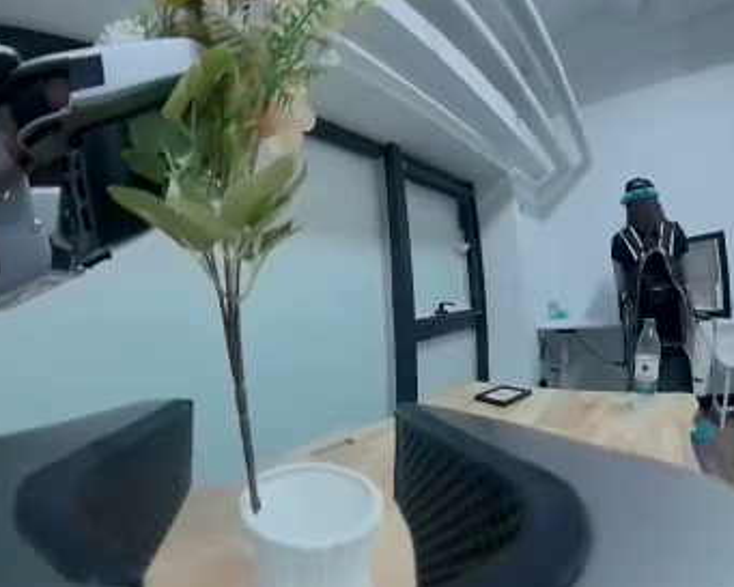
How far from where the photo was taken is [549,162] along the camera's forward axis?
2540mm

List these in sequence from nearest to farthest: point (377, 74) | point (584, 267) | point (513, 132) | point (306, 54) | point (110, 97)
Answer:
point (110, 97)
point (306, 54)
point (377, 74)
point (513, 132)
point (584, 267)

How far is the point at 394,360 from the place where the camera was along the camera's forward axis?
60.91 inches

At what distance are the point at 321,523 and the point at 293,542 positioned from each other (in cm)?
2.0

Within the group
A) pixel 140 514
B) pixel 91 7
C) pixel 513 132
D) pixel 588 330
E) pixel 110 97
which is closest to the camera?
pixel 140 514

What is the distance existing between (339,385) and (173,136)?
125.2 cm

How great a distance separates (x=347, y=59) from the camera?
2.905 ft

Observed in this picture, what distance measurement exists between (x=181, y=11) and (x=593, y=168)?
10.842ft

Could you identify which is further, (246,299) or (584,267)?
(584,267)

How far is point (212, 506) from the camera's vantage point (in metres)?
0.47

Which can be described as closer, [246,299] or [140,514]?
[140,514]

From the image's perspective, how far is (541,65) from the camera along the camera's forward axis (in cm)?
122.3

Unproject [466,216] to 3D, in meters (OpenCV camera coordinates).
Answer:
(0.685, -0.511, 2.182)

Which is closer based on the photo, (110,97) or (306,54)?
(110,97)

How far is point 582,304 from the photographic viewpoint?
8.766ft

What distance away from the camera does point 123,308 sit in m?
0.71

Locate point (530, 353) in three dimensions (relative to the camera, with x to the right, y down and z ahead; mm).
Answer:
(1137, 430, 2235)

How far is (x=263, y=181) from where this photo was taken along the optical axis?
0.13 m

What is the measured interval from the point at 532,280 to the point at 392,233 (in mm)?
1462

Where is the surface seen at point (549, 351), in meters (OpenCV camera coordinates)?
(1.445, 0.476, 2.511)

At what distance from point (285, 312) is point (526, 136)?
2.09m

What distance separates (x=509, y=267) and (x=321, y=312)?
4.607ft

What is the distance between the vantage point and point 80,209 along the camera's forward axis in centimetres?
14.1
